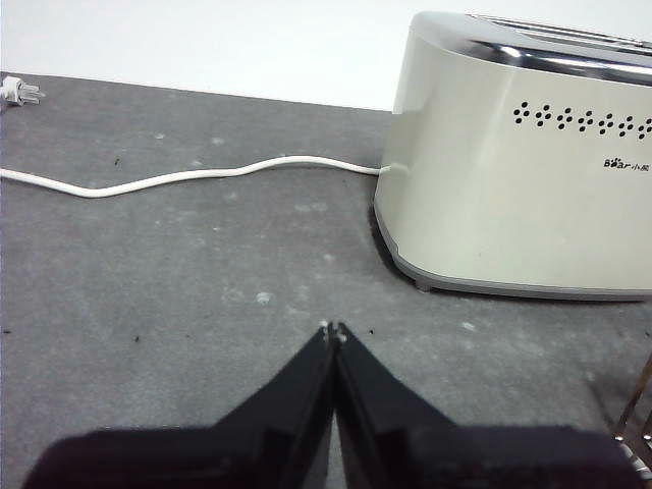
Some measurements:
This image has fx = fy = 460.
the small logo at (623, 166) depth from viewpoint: 11.5 inches
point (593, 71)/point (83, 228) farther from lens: point (83, 228)
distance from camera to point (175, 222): 15.4 inches
